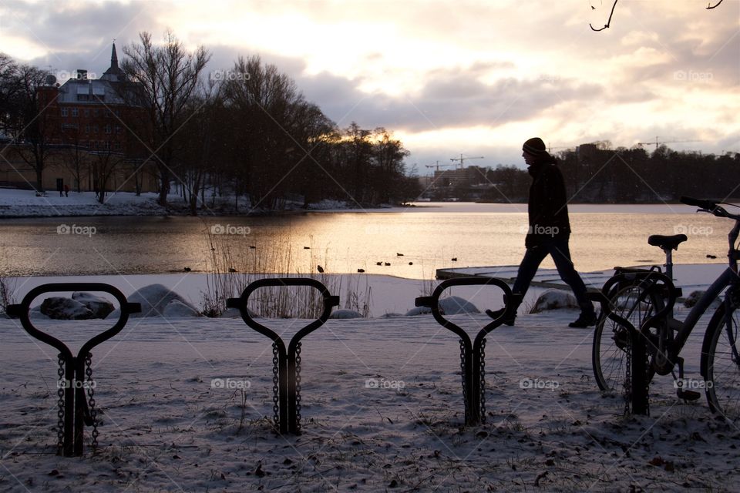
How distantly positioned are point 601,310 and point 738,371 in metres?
0.91

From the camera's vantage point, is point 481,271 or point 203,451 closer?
point 203,451

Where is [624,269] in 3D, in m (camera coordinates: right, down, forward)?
(1.81, 0.17, 4.96)

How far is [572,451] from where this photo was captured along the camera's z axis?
3.77 m

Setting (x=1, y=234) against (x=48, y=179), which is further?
(x=48, y=179)

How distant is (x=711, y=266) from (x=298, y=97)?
5616 cm

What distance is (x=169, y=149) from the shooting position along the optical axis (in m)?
63.2

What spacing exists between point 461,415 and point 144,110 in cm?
6377

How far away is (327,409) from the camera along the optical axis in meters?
4.57

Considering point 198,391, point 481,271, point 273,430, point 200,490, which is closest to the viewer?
point 200,490

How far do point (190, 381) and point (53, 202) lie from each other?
2442 inches

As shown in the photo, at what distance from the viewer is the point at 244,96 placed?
67.1 meters

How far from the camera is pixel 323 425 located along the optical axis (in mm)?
4219

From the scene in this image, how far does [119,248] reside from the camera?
85.2ft

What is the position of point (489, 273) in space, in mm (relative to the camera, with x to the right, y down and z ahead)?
(2592, 579, 15195)

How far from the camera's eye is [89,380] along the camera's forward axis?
3.89 m

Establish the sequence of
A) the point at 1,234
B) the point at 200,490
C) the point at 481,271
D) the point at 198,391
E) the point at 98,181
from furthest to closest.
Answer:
the point at 98,181
the point at 1,234
the point at 481,271
the point at 198,391
the point at 200,490

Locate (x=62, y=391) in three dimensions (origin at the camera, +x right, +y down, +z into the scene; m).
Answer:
(-1.73, 0.82, 3.93)

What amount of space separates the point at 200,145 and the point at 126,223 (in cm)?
1936

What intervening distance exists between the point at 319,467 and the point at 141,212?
6389 cm

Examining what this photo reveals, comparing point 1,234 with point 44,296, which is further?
point 1,234

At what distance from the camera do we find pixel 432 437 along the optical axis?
3980mm

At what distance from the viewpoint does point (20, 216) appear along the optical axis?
178ft
